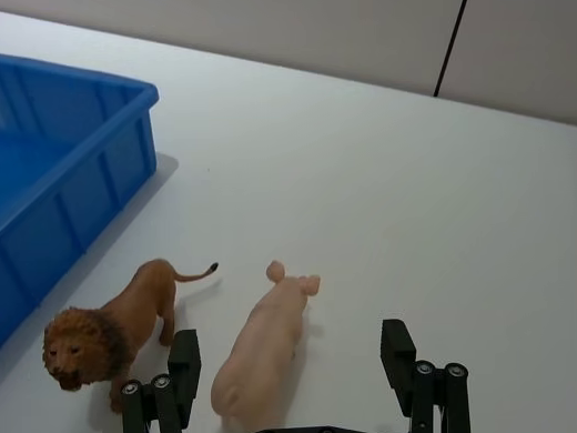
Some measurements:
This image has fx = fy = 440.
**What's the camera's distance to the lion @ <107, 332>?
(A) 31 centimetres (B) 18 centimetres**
B

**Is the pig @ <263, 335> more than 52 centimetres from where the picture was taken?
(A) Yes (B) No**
B

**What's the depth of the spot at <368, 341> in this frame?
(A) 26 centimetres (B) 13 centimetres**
A

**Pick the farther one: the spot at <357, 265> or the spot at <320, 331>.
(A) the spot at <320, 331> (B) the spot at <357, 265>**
B

